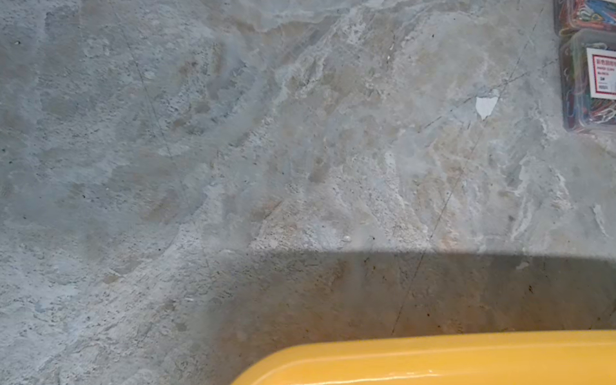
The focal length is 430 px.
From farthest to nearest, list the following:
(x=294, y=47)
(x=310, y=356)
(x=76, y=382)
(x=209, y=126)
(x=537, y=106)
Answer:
(x=537, y=106)
(x=294, y=47)
(x=209, y=126)
(x=76, y=382)
(x=310, y=356)

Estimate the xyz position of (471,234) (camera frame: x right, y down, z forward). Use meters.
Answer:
(0.115, 0.028, 0.296)

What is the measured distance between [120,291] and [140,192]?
2.10 inches

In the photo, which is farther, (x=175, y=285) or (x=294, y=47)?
(x=294, y=47)

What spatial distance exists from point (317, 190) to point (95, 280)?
0.136m

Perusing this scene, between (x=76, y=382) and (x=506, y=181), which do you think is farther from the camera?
(x=506, y=181)

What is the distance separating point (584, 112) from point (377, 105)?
0.159 metres

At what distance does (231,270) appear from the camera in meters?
0.257

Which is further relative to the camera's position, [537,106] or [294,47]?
[537,106]

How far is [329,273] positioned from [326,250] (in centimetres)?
1.4

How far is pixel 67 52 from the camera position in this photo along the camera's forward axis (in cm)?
26.7

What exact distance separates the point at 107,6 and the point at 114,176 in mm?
96

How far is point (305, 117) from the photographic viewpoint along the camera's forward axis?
289mm

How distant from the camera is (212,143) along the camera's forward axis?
27.2 cm

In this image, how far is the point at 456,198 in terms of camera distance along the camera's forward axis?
299 mm

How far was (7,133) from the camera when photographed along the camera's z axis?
0.251 m

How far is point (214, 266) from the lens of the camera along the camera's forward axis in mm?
256

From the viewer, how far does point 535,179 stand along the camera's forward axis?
31.7 cm

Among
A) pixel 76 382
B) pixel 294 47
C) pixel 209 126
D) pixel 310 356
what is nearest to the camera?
pixel 310 356

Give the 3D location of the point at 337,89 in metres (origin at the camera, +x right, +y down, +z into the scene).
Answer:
(0.020, -0.062, 0.297)

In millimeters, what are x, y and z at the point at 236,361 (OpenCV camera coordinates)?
(-41, 92, 245)

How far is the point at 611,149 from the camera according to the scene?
338mm

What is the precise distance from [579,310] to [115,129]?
0.334 metres
